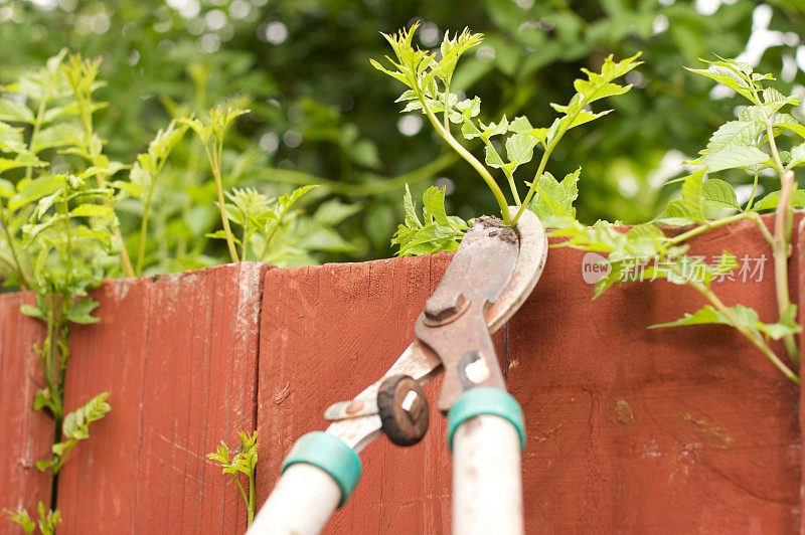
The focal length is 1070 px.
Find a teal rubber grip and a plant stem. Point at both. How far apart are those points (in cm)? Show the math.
Teal rubber grip: at (328, 460), depth ~ 58.5 cm
Plant stem: at (782, 257), depth ~ 62.2 cm
Gap in the image plane ~ 28.3 cm
Depth gap = 62.2 - 58.5 = 3.7 cm
Total distance = sqrt(gap in the image plane**2 + depth gap**2) = sqrt(28.3**2 + 3.7**2) = 28.5 cm
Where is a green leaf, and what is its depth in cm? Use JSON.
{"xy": [431, 228], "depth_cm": 77.4}
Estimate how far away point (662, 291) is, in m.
0.662
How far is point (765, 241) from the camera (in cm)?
64.1
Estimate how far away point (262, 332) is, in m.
0.821
